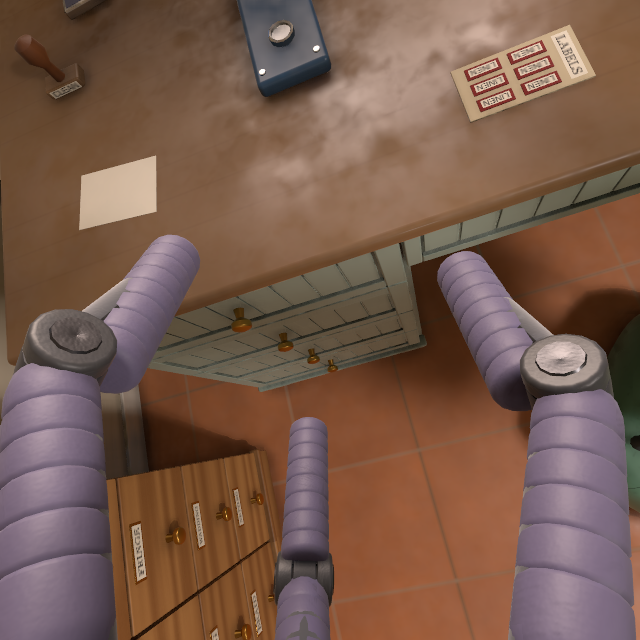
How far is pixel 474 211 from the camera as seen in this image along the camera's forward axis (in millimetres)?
391

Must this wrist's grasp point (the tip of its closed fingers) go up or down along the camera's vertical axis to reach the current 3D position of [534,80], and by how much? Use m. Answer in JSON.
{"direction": "up", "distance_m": 0.224}

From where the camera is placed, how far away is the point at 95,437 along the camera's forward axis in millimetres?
67

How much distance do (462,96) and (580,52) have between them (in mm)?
105

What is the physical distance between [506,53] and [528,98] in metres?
0.054

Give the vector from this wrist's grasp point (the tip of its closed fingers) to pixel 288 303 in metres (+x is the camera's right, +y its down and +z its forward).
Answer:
(-0.040, -0.029, 0.445)

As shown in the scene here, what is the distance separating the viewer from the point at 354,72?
17.68 inches

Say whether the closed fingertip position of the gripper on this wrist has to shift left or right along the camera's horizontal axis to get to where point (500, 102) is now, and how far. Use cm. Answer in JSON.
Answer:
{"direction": "right", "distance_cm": 16.6}

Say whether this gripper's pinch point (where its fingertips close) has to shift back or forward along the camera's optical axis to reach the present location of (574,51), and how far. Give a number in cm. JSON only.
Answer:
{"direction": "forward", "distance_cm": 26.2}

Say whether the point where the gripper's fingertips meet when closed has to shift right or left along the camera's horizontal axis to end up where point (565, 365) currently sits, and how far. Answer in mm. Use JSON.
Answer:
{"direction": "right", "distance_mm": 44}

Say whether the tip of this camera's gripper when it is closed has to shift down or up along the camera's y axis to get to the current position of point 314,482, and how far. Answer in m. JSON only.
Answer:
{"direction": "down", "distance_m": 0.044}

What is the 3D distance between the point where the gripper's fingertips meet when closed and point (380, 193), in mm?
315

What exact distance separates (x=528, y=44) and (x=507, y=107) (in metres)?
0.067

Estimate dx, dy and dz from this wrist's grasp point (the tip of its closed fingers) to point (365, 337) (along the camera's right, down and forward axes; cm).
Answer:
(9.4, 2.9, 75.3)

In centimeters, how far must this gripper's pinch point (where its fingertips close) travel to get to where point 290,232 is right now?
31.4

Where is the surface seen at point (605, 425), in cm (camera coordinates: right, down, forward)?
(4.5, 1.7, 6.8)

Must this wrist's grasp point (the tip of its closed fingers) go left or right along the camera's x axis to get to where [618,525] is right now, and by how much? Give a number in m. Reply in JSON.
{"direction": "right", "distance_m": 0.041}

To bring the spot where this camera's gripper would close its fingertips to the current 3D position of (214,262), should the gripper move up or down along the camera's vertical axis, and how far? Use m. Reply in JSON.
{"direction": "up", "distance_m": 0.065}

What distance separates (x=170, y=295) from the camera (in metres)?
0.099

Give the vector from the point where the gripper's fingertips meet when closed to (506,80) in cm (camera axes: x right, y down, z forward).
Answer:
(17.3, -22.7, 27.2)
